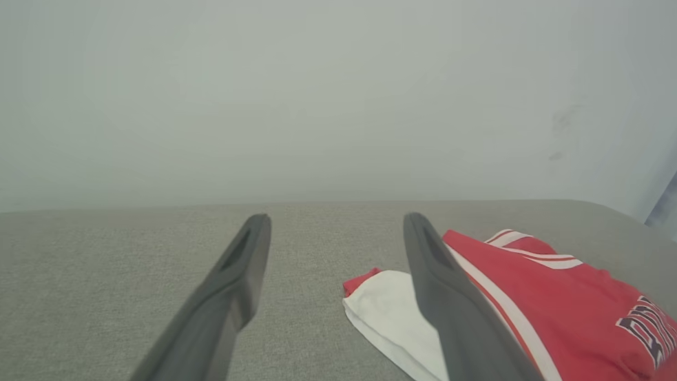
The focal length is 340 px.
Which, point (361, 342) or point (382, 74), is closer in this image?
point (361, 342)

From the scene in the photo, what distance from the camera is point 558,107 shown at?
734 mm

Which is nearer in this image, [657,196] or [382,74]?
[382,74]

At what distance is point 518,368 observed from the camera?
0.057m

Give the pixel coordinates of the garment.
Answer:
(571, 314)

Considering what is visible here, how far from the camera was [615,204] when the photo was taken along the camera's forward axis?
94.4cm

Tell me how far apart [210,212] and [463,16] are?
536mm

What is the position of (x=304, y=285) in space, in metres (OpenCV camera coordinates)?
(-0.032, 0.088, 0.311)

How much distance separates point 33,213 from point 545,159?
3.126ft

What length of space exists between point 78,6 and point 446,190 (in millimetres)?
718

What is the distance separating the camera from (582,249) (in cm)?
43.4

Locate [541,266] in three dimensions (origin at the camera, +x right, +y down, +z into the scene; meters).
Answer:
(0.190, 0.071, 0.303)

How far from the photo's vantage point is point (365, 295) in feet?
0.939

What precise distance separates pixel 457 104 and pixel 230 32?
0.434 meters

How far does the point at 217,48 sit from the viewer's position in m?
0.524

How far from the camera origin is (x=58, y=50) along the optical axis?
47.6 centimetres

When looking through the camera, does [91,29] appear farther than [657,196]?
No

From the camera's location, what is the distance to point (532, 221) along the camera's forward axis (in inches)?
19.62
